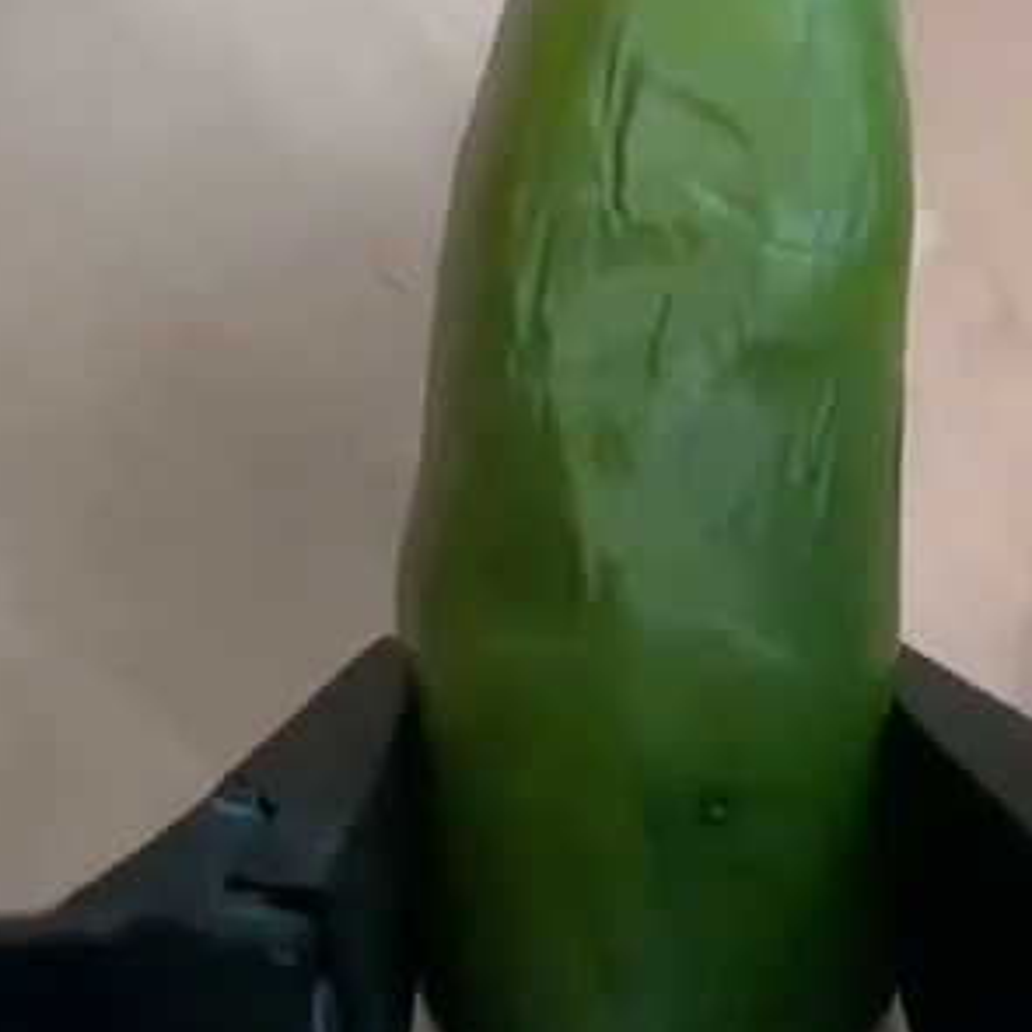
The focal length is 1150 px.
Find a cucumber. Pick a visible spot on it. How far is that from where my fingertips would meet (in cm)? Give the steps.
Where the fingertips would meet: at (640, 701), depth ≈ 10.9 cm
Cucumber: at (652, 526), depth ≈ 8.2 cm
Ahead = object depth - fingertip depth = 8.2 - 10.9 = -2.7 cm
Right of the fingertips ≈ -0.2 cm
Down from the fingertips ≈ -1.7 cm
Total distance = √(ahead² + right² + down²) = √((-2.7)² + (-0.2)² + (-1.7)²) = 3.2 cm
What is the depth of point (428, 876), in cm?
8.9
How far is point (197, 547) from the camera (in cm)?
17.5
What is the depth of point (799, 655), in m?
0.086
